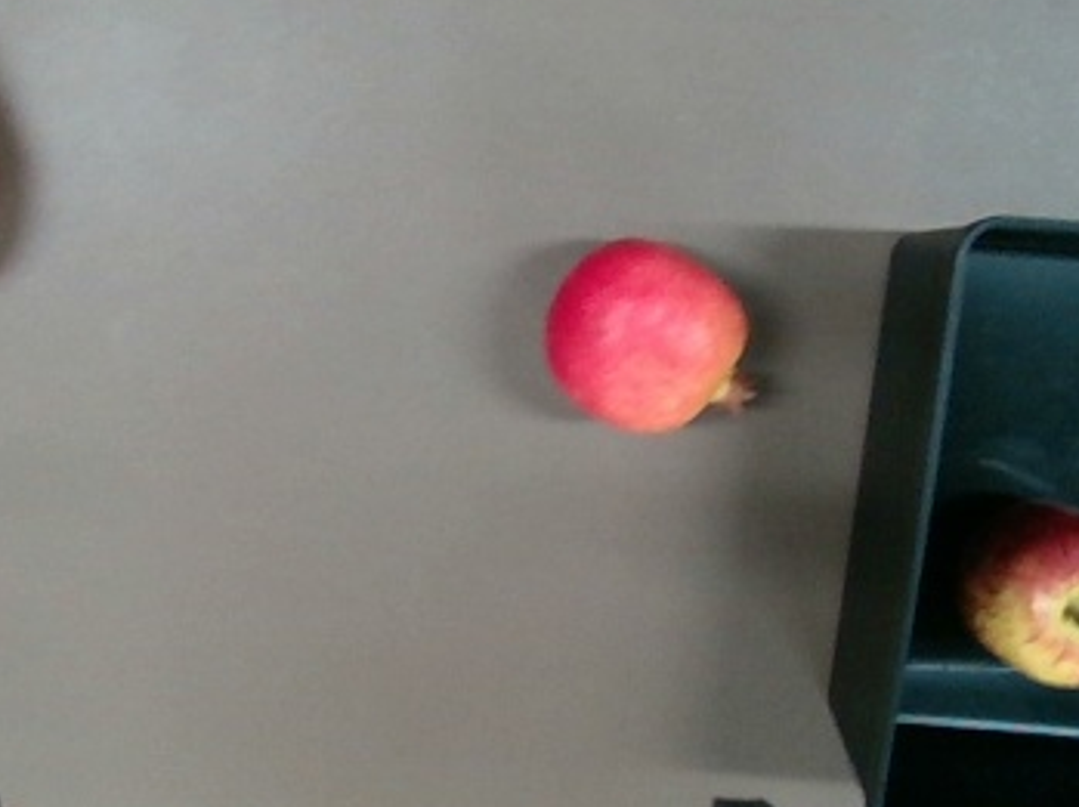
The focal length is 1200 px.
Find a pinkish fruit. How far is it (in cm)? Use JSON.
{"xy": [644, 326], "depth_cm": 45.3}
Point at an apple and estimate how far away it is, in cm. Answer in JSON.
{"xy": [1061, 589], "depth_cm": 46.3}
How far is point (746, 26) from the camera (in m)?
0.496
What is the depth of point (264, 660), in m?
0.567
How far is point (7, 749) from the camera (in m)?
0.587
